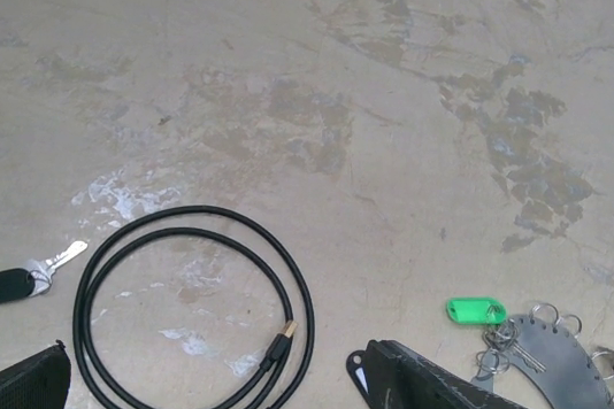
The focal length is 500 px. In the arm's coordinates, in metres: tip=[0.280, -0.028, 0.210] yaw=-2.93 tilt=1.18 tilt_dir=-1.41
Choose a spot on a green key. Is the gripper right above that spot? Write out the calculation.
Green key: at (468, 309)
Spot straight below the gripper: (194, 397)
Offset right in the image ≈ 0.204 m
Offset up in the image ≈ 0.068 m
Image right, in the arm's axes = (cos(yaw), sin(yaw)) = (cos(-2.93), sin(-2.93)) = (-0.978, -0.210)
Image up, in the arm's axes = (-sin(yaw), cos(yaw)) = (0.210, -0.978)
Move = offset right × image right + offset up × image up = 0.204 × (-0.978, -0.210) + 0.068 × (0.210, -0.978) = (-0.185, -0.109) m
New position = tip + move = (0.280, -0.028) + (-0.185, -0.109) = (0.095, -0.137) m
Distance to move = √((-0.185)² + (-0.109)²) = 0.215 m
Lined up (within 0.02 m)? 0.215 ≥ 0.02, so no
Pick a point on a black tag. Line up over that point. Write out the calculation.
Black tag: at (5, 286)
Spot straight below the gripper: (194, 397)
Offset right in the image ≈ -0.130 m
Offset up in the image ≈ 0.069 m
Image right, in the arm's axes = (cos(yaw), sin(yaw)) = (cos(-2.93), sin(-2.93)) = (-0.978, -0.210)
Image up, in the arm's axes = (-sin(yaw), cos(yaw)) = (0.210, -0.978)
Move = offset right × image right + offset up × image up = -0.130 × (-0.978, -0.210) + 0.069 × (0.210, -0.978) = (0.142, -0.040) m
New position = tip + move = (0.280, -0.028) + (0.142, -0.040) = (0.422, -0.068) m
Distance to move = √(0.142² + (-0.040)²) = 0.148 m
Lined up to begin with (within 0.02 m)? 0.148 ≥ 0.02, so no
